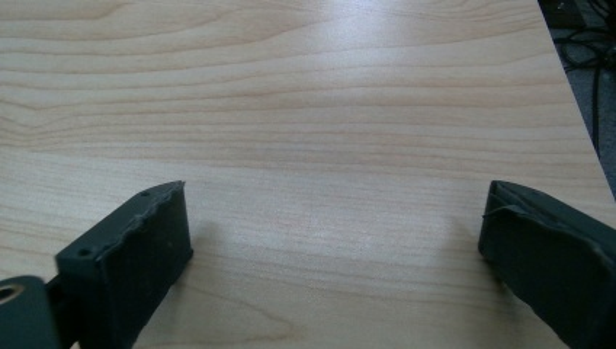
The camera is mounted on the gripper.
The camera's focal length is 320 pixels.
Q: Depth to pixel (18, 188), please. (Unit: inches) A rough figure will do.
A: 4 in
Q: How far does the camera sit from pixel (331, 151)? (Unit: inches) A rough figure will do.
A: 4 in
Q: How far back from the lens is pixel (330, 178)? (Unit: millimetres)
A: 109 mm
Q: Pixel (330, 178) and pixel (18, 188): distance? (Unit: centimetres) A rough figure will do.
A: 11 cm
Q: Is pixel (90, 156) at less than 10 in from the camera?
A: yes
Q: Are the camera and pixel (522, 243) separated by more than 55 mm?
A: yes
